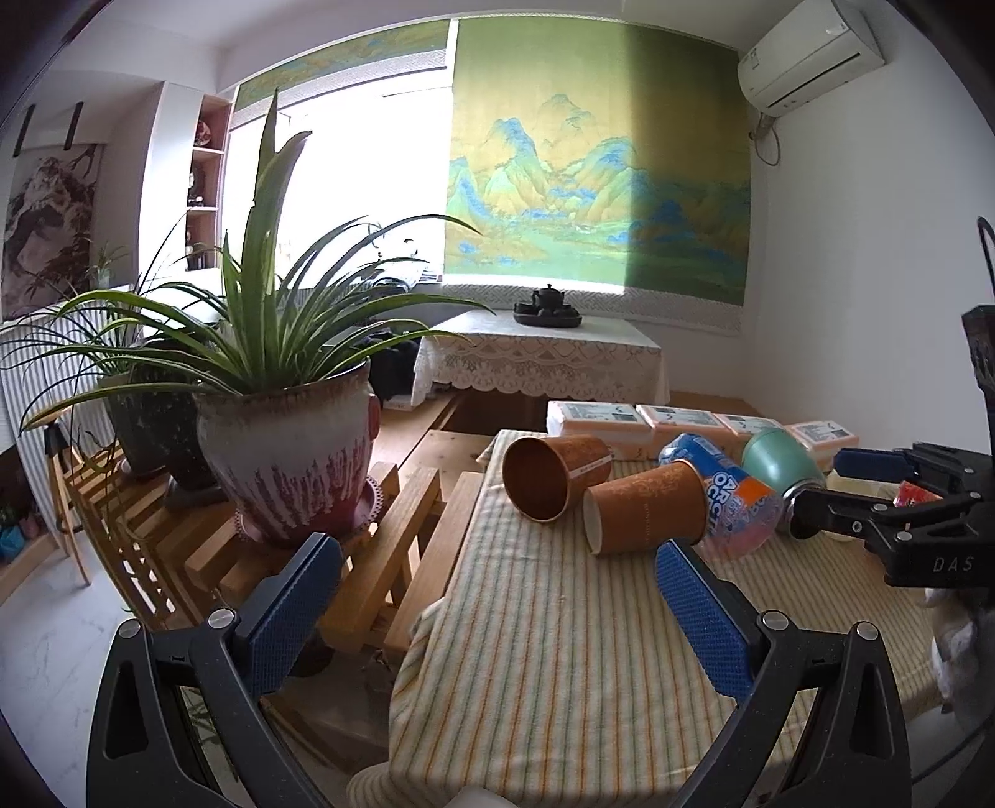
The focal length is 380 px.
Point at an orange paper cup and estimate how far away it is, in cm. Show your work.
Location: (547, 475)
Edges: (503, 481), (608, 477)
Apparent span = √((608 - 503)² + (481 - 477)²) = 105 px
Actual span ≈ 9.7 cm
Distance from the camera = focal length × actual span / apparent span = 380 × 9.7 / 105 = 35.1 cm
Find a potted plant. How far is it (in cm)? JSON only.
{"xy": [288, 411], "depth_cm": 22.5}
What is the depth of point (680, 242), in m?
1.48
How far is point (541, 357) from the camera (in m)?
1.09
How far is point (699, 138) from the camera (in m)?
1.24
